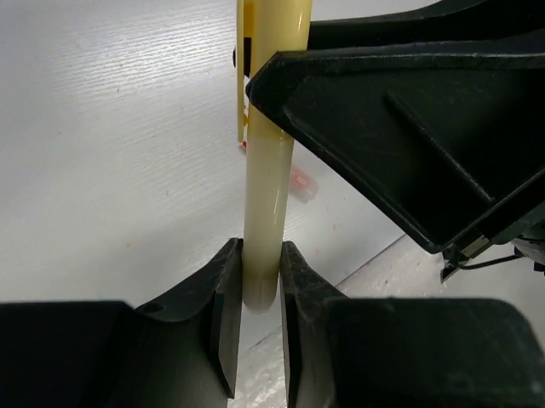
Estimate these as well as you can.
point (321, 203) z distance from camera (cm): 40.0
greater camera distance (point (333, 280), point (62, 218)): point (333, 280)
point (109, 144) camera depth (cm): 28.2
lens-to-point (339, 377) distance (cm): 3.1
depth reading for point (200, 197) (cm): 32.4
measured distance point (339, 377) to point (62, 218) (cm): 29.6
